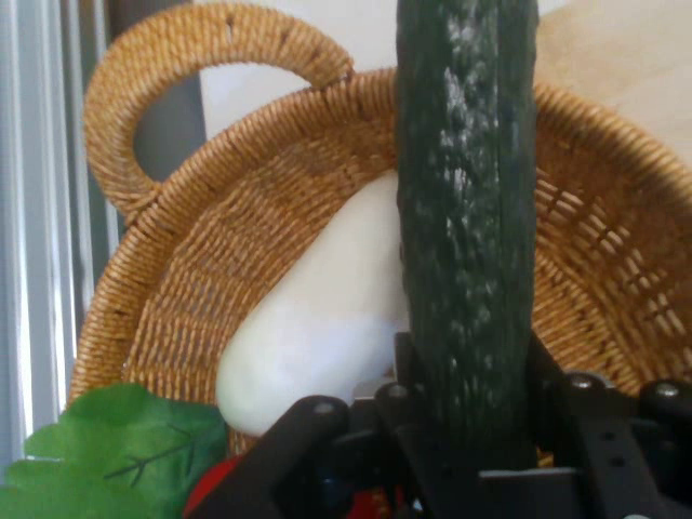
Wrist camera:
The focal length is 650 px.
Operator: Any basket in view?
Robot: Yes
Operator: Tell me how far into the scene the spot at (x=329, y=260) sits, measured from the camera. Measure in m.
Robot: Approximately 0.255m
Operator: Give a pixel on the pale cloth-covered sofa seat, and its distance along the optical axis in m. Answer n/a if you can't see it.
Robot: n/a
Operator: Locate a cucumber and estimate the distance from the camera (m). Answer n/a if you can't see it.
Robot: (x=468, y=216), 0.141m
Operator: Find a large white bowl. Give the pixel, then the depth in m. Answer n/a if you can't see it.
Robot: n/a
